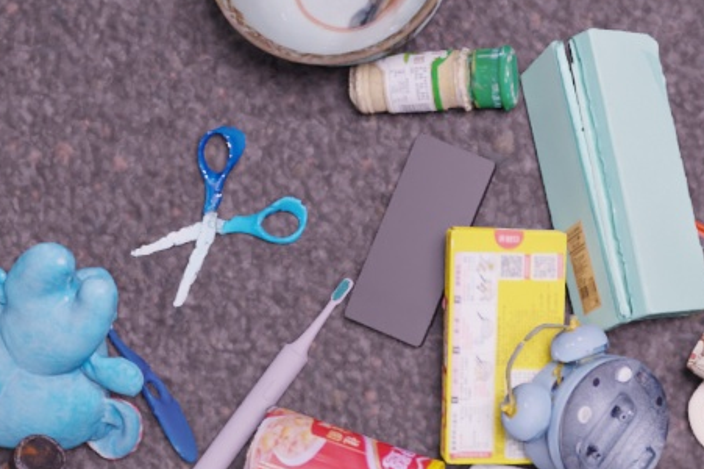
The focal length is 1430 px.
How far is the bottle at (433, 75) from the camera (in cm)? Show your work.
Edge pixels: (348, 84), (519, 78)
Actual size parallel to the image plane ≈ 11.3 cm
Size in the image = sqrt((519 - 348)^2 + (84 - 78)^2) = 171 px
Distance = focal length * actual size / size in the image = 1430 * 11.3 / 171 = 94.5 cm
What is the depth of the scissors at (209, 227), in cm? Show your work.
Edge pixels: (173, 304), (301, 199)
Actual size parallel to the image plane ≈ 11.3 cm
Size in the image = sqrt((301 - 173)^2 + (304 - 199)^2) = 166 px
Distance = focal length * actual size / size in the image = 1430 * 11.3 / 166 = 97.3 cm
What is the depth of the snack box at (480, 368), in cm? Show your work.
Edge pixels: (505, 227), (501, 465)
Actual size parallel to the image plane ≈ 15.3 cm
Size in the image = sqrt((505 - 501)^2 + (465 - 227)^2) = 238 px
Distance = focal length * actual size / size in the image = 1430 * 15.3 / 238 = 91.9 cm
